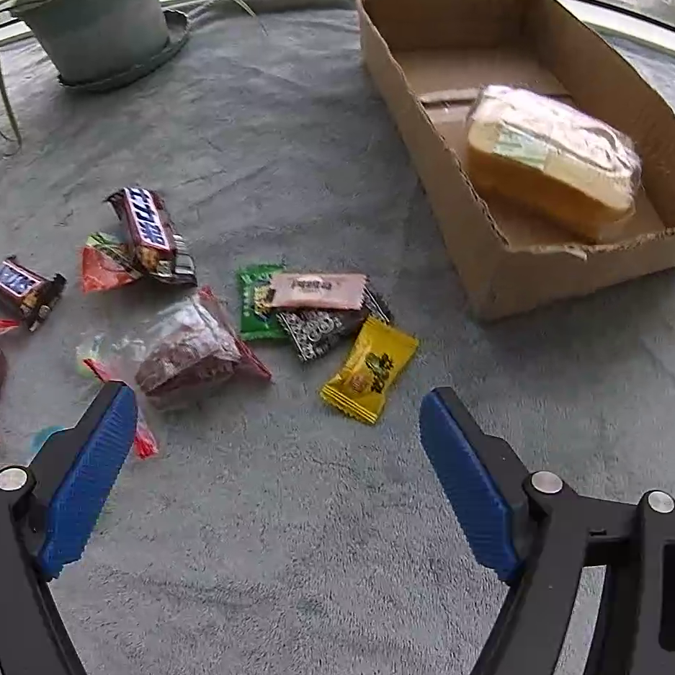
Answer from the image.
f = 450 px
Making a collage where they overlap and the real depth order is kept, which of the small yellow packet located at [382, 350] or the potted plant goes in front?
the small yellow packet

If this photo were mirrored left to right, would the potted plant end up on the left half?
no

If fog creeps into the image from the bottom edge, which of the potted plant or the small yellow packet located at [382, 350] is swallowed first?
the small yellow packet

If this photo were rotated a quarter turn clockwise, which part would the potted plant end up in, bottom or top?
top

